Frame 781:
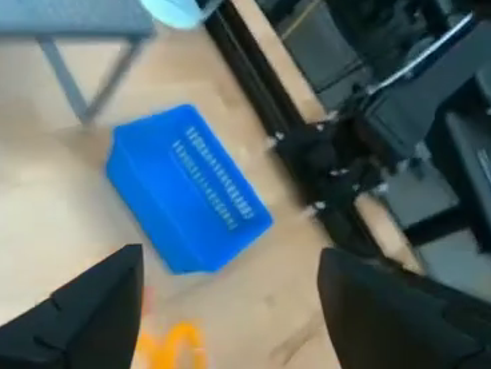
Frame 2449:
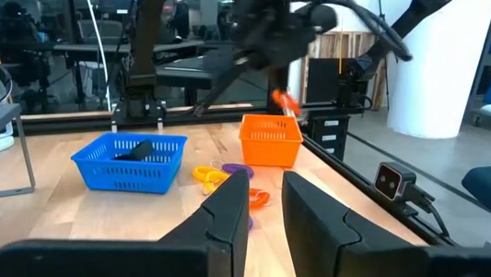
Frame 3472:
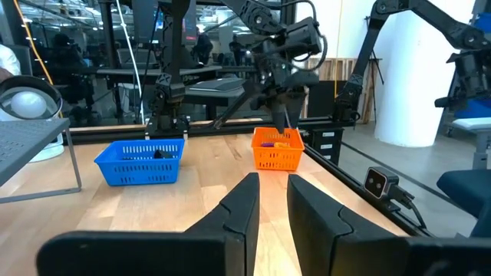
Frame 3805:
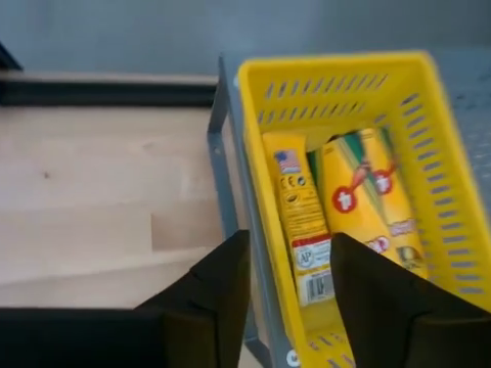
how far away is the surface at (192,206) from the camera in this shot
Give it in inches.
approximately 13.7 in
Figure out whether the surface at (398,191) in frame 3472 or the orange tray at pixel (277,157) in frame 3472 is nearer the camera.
the surface at (398,191) in frame 3472
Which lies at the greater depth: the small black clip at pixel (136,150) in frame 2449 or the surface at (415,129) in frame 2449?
the surface at (415,129) in frame 2449
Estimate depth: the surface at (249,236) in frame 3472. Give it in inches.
approximately 2.6 in
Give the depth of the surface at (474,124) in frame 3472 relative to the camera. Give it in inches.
approximately 43.2 in
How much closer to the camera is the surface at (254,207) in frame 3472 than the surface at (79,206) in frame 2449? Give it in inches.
12.9 in
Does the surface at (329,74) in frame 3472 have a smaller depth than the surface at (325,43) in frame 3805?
no
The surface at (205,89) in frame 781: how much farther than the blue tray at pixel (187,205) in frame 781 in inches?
approximately 5.5 in
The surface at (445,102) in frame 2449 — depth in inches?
approximately 96.1 in
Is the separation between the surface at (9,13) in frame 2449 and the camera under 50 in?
no
